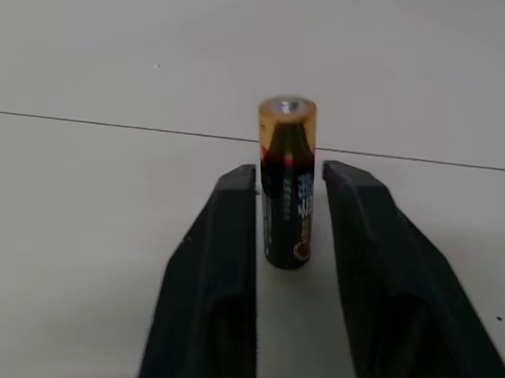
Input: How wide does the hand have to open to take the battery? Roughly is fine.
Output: 1 centimetre
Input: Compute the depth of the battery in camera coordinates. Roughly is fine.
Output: 8 centimetres
